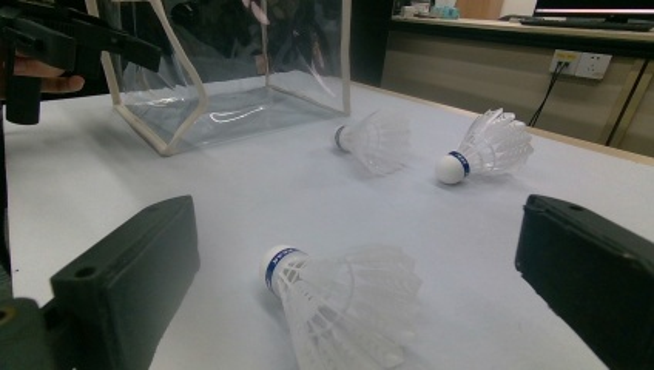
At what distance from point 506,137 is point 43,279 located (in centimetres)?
34.1

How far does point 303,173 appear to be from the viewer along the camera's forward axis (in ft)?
1.01

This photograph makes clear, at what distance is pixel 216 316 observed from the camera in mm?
168

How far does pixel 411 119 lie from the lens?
0.45m

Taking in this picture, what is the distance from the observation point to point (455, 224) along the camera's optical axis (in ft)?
0.79

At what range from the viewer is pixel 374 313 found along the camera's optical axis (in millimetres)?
164

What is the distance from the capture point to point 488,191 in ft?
0.94

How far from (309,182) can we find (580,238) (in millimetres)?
233

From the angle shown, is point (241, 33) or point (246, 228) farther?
point (241, 33)

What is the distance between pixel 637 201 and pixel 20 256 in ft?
1.49

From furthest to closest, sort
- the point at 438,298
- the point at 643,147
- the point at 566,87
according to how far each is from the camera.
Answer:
the point at 566,87
the point at 643,147
the point at 438,298

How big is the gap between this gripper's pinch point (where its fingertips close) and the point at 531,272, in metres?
0.05

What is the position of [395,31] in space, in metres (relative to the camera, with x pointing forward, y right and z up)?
(1.763, 0.371, 0.814)

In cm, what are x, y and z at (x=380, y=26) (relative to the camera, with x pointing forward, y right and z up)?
(138.5, 22.7, 65.8)

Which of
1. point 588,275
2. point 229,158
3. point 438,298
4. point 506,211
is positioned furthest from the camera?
point 229,158

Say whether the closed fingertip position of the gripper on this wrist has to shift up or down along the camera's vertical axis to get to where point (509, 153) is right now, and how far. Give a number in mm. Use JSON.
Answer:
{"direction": "up", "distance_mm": 36}

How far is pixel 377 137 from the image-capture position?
31.3 cm

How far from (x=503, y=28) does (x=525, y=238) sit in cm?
158.1

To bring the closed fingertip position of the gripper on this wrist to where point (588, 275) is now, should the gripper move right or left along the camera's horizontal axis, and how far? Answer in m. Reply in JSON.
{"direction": "right", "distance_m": 0.045}

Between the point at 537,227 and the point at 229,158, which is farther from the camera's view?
the point at 229,158

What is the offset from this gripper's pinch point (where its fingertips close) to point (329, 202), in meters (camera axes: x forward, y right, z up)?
(0.152, -0.006, -0.006)

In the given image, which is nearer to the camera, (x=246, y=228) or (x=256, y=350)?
(x=256, y=350)

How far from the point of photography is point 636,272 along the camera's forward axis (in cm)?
5.9

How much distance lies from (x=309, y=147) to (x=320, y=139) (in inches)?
0.96

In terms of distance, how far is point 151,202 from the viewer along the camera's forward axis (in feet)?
0.84

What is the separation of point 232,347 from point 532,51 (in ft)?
5.14

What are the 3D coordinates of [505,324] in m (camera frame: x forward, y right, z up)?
(0.167, 0.091, -0.070)
